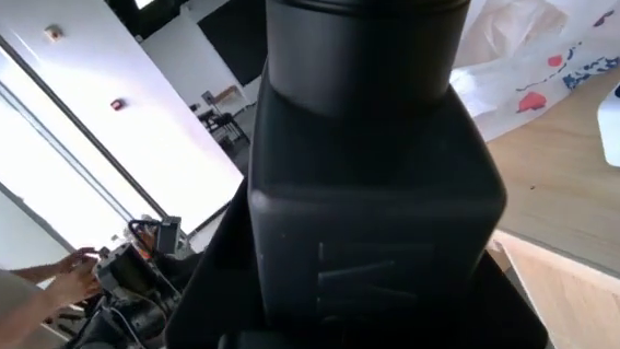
How far away does the bag located at (538,44) sit from the point where this was shot (cm)? Round it. Use a full sentence.
Answer:
Along the camera's viewing axis, the bag located at (538,44) is 32 centimeters out.
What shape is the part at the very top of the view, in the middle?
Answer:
It is rounded, like a cylinder.
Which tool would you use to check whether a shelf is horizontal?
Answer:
A spirit level
From the camera's point of view, how much farther is the point at (576,16) than the point at (325,73) (cm)? Round it. Use a full sentence.
Answer:
How much farther the point at (576,16) is than the point at (325,73) from the camera: 27 centimeters.
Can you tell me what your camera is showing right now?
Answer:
A large black object fills the middle of a tilted indoor view, with a white bag with red and blue markings on a light wooden surface to the right, and a person's hands near some dark equipment at the lower left.
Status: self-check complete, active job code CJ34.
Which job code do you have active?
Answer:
CJ34
